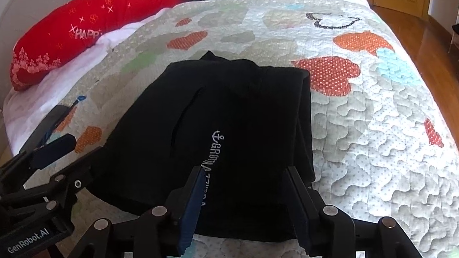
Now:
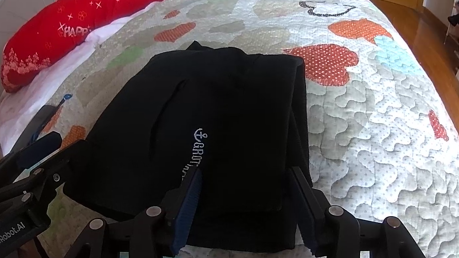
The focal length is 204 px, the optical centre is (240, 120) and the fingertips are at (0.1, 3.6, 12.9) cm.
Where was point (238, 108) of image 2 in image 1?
[252, 114]
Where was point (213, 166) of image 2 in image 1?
[230, 164]
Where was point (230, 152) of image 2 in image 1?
[246, 152]
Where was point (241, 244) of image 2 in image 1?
[252, 234]
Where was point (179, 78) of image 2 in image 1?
[197, 86]
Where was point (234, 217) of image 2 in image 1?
[247, 209]
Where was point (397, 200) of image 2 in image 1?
[391, 199]
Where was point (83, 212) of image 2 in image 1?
[100, 206]
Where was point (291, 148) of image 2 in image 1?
[297, 151]
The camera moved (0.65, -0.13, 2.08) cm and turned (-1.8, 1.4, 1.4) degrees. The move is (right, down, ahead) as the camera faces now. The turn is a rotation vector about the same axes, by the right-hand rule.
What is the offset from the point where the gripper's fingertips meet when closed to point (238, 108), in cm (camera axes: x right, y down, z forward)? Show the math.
Match in image 1: (252, 114)
Lens distortion: small
With the camera's turn undone = (252, 114) rotated by (1.8, -1.4, -1.4) degrees = (247, 107)
Shift in x = 247 - 238 = 9 px, too small to triangulate
Depth by eye ≈ 14.9 cm
Right of the camera = (x - centre x) * depth / focal length = (238 - 240) * 14.9 / 204 = -0.1 cm
Down from the camera = (y - centre y) * depth / focal length = (108 - 120) * 14.9 / 204 = -0.9 cm
From the fingertips = (right, down, depth) - fingertips = (-0.1, -0.9, 14.9) - (0.1, 3.6, 12.9) = (-0.2, -4.5, 2.0) cm
Between the fingers? no
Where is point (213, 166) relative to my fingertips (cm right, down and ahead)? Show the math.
Match in image 1: (230, 164)
Lens distortion: small
With the camera's turn undone = (230, 164) rotated by (1.8, -1.4, -1.4) degrees = (226, 158)
Shift in x = 226 - 213 = 13 px
Pixels from centre = 226 - 240 = -14 px
Depth = (focal length * move right - pixels from centre * move ahead) / shift = (204 * 0.65 - (-14) * 2.08) / 13 = (132.6 - (-29.12)) / 13 = 161.72 / 13 = 12.4 cm
Right of the camera = (x - centre x) * depth / focal length = (213 - 240) * 12.4 / 204 = -1.6 cm
Down from the camera = (y - centre y) * depth / focal length = (166 - 120) * 12.4 / 204 = 2.8 cm
From the fingertips = (right, down, depth) - fingertips = (-1.6, 2.8, 12.4) - (0.1, 3.6, 12.9) = (-1.7, -0.8, -0.5) cm
Between the fingers? yes
